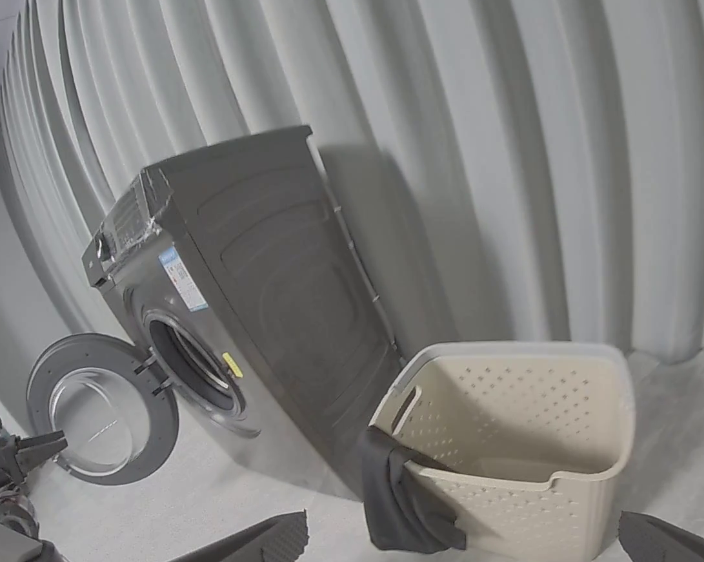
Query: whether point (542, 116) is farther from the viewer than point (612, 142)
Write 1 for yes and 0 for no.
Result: 1
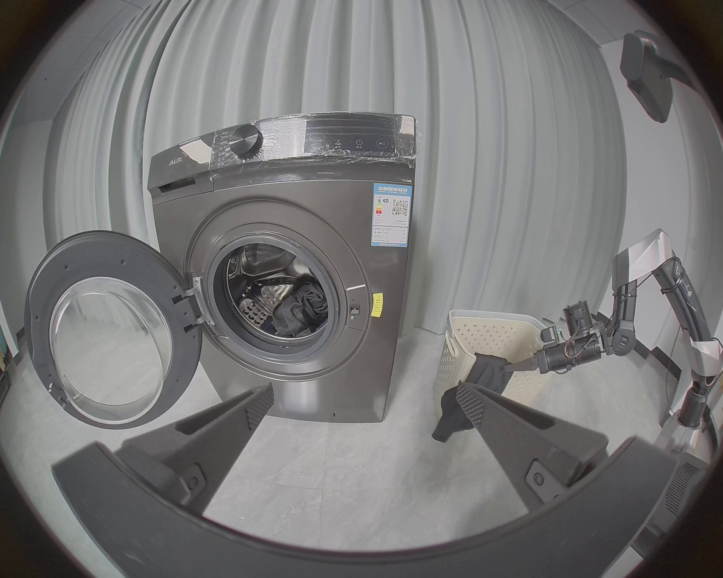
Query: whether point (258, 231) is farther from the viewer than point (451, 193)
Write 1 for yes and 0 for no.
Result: 0
